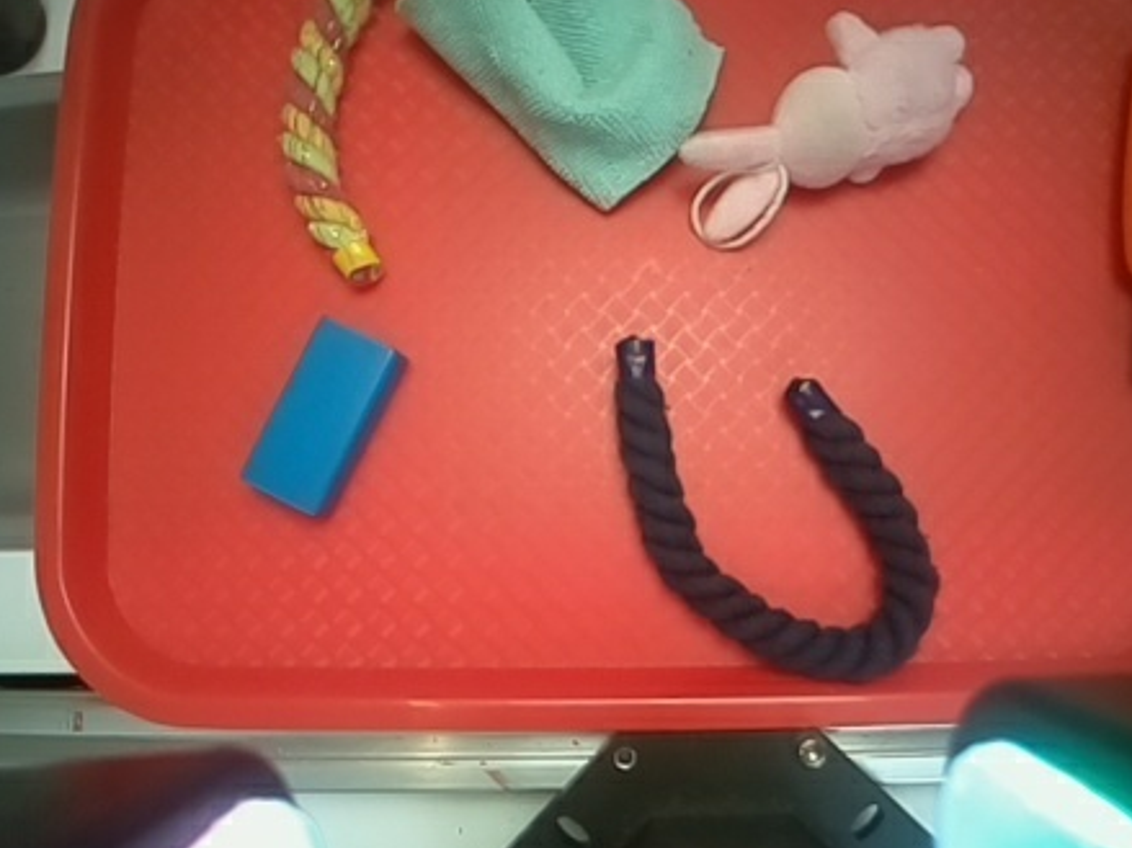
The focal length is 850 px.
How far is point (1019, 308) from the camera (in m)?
0.296
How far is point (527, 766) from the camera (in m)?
0.280
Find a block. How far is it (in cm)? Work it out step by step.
Location: (328, 416)
Opposite edges: (280, 504), (368, 335)
Span in the image = √((368 − 280)² + (504 − 335)²) = 191 px
Real span ≈ 6.2 cm
Distance = focal length × real span ÷ span in the image = 850 × 6.2 ÷ 191 = 27.6 cm
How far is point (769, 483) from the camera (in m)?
0.290
